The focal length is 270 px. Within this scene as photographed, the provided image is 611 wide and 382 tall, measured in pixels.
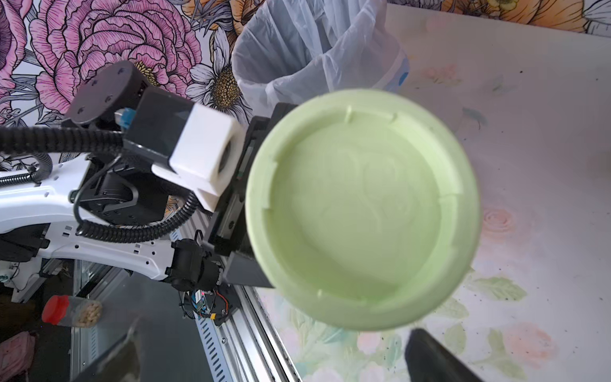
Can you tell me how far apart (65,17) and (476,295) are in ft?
2.660

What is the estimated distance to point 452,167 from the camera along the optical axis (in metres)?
0.088

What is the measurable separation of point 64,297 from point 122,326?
180mm

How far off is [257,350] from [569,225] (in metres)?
0.501

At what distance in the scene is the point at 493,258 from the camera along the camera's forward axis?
1.351 ft

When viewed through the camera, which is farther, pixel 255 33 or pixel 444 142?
pixel 255 33

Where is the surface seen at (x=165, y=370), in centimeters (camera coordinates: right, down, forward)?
(-30.6, 36.4, 55.0)

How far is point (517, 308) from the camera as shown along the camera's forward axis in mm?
380

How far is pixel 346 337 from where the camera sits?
0.444 meters

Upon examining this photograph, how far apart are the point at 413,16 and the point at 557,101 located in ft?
1.184

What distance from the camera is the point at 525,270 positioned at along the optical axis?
394mm

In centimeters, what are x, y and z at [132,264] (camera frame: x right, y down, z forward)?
(-29.6, 11.7, 42.4)

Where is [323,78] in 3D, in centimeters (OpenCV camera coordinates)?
(2.0, -13.0, 33.5)

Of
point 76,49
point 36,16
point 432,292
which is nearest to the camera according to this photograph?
point 432,292

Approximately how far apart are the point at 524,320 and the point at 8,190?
2.047 ft

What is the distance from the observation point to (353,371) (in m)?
0.421

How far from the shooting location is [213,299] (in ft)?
1.830

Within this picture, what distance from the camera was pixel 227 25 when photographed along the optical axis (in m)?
0.611

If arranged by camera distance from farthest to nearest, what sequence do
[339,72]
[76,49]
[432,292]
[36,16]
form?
[76,49], [36,16], [339,72], [432,292]

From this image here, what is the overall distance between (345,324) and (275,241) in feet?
0.103

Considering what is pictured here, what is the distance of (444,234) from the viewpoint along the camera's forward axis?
0.090 metres

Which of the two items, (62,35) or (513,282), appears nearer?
(513,282)

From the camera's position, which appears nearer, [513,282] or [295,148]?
[295,148]
